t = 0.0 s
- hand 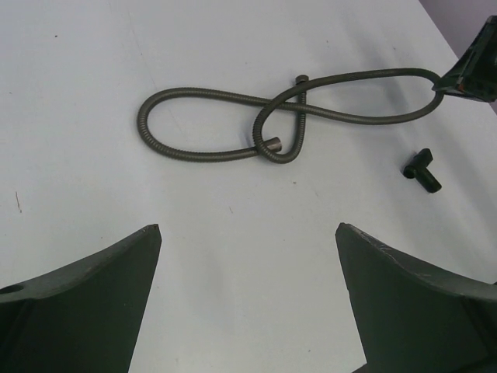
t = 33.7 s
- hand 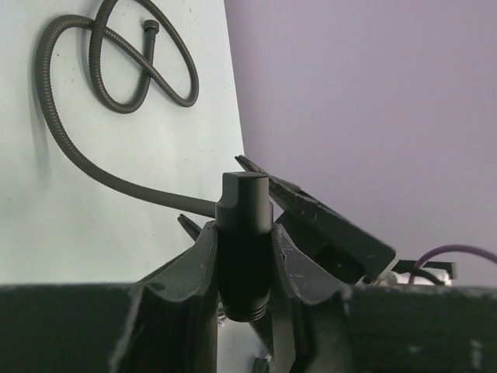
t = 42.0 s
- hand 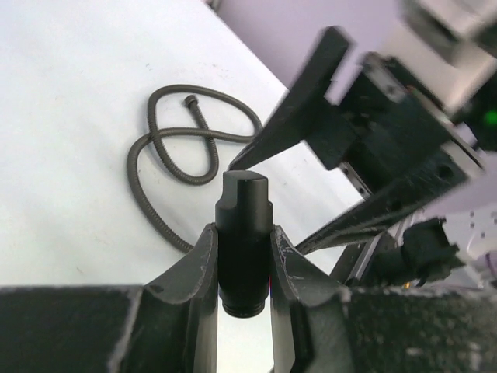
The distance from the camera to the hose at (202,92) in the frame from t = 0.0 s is 42.9 centimetres.
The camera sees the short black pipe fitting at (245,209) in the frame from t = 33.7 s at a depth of 12.5 centimetres.
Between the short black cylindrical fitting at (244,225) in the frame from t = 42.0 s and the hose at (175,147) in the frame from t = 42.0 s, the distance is 38.2 centimetres.
